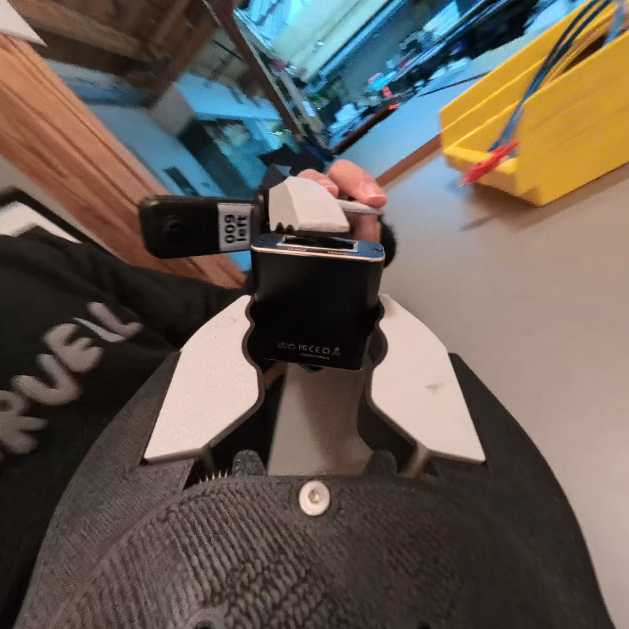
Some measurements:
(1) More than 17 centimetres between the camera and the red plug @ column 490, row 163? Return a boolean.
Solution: true
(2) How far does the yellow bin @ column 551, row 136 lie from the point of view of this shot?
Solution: 22.1 centimetres
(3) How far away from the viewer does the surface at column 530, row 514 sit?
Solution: 5.1 centimetres
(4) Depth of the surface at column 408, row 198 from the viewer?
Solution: 49.7 centimetres
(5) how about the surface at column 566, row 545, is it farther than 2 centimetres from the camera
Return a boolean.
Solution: true
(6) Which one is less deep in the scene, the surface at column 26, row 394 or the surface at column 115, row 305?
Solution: the surface at column 26, row 394
